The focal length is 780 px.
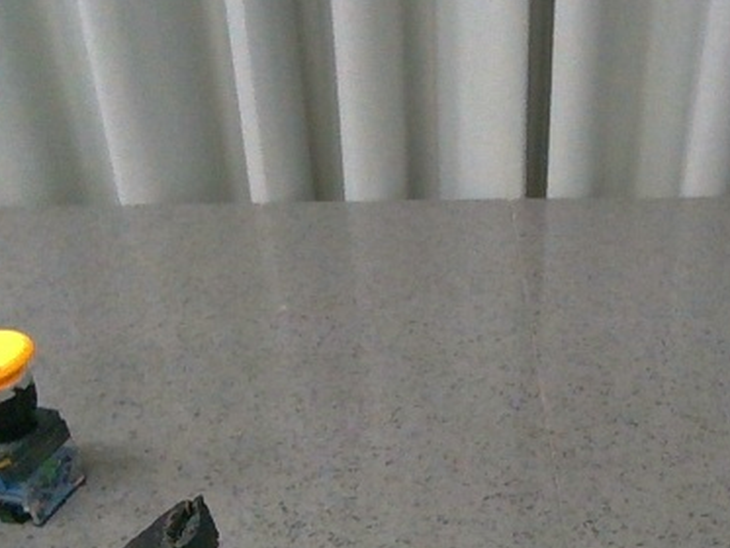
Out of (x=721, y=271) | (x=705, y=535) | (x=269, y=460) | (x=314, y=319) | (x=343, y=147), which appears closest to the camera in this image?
(x=705, y=535)

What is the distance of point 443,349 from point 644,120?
347 millimetres

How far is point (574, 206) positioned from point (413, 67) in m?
0.182

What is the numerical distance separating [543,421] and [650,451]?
0.179 ft

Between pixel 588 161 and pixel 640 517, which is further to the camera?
pixel 588 161

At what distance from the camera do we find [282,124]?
693 mm

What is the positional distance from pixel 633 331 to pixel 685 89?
0.957ft

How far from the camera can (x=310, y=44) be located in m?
0.683

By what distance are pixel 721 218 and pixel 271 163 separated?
1.256ft

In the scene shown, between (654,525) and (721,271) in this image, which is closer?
(654,525)

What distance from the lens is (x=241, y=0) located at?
64.3 centimetres

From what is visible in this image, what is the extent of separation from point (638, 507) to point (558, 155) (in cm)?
41.3

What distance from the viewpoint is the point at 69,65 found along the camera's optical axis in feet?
2.321

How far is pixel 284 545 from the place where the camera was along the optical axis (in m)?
0.315

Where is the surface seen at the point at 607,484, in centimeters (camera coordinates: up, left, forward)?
(-9.4, -10.9, 33.4)

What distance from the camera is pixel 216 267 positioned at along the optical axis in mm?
575

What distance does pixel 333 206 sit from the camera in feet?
2.227

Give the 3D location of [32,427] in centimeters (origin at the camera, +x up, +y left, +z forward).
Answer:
(-6.3, 13.6, 32.8)

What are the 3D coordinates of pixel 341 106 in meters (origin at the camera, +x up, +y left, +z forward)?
(0.141, 0.018, 0.682)

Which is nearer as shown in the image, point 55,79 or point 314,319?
point 314,319

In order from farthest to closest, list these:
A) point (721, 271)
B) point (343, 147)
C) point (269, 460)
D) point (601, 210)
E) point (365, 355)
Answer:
point (343, 147) → point (601, 210) → point (721, 271) → point (365, 355) → point (269, 460)

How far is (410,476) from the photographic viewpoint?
0.350 m

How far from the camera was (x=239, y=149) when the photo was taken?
0.732 m
